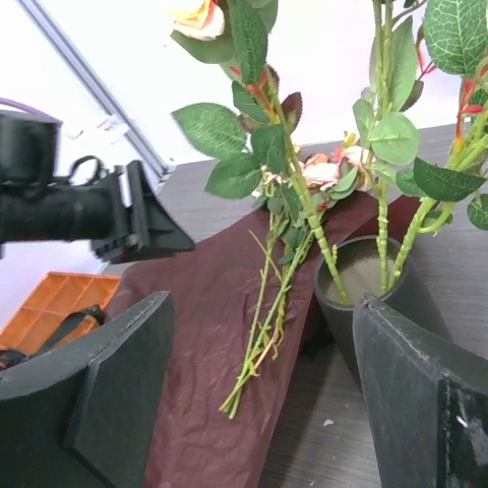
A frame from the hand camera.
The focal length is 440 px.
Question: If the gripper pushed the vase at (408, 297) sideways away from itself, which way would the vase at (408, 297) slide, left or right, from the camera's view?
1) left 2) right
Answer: 2

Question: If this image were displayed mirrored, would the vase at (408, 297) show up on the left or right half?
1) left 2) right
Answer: 1

